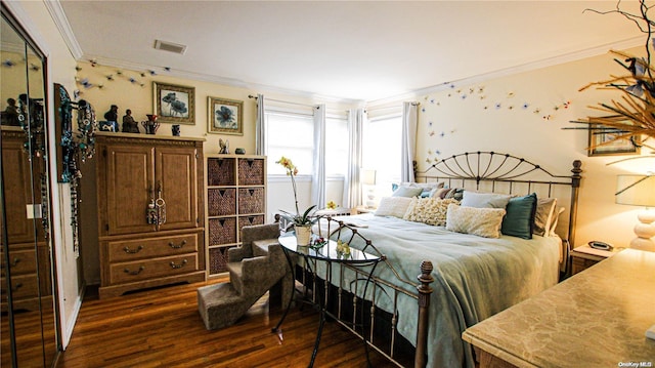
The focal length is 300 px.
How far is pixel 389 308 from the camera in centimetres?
199

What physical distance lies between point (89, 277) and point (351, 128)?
4.10 m

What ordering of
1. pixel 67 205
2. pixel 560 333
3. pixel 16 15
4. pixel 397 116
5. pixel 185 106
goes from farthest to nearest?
1. pixel 397 116
2. pixel 185 106
3. pixel 67 205
4. pixel 16 15
5. pixel 560 333

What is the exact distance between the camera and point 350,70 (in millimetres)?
3637

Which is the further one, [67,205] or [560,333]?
[67,205]

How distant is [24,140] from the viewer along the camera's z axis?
1566mm

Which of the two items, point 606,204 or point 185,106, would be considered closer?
point 606,204

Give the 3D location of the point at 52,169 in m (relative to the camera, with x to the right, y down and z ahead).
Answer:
(-1.89, -0.10, 2.09)

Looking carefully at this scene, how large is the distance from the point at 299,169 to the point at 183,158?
189cm

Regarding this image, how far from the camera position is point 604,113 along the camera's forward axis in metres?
2.95

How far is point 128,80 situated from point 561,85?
15.6 feet

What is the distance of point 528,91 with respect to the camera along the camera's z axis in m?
3.31

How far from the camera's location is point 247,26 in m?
2.54

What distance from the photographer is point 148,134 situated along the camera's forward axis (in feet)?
11.0

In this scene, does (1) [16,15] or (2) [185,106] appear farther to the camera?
(2) [185,106]

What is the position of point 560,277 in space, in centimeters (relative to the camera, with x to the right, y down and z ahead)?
(228, 91, 298)

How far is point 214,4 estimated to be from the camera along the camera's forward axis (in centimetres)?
221

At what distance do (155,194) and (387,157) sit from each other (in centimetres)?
341

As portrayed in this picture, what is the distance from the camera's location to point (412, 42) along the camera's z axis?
2.81 meters

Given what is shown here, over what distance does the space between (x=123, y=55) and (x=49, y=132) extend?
5.34ft

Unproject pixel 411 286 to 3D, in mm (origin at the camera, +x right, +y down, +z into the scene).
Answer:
(513, 622, 1850)

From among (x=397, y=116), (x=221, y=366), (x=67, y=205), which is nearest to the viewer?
(x=221, y=366)

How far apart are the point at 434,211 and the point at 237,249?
2.11m
